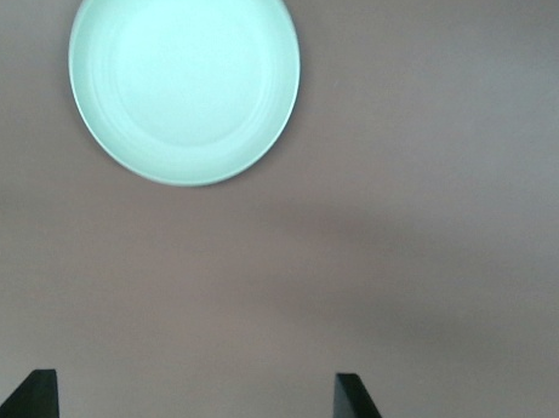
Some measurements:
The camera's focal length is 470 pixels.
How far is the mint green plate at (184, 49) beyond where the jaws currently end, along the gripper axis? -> 0.331 m
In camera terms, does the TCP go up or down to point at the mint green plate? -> Up
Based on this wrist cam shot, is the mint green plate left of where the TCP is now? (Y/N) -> Y
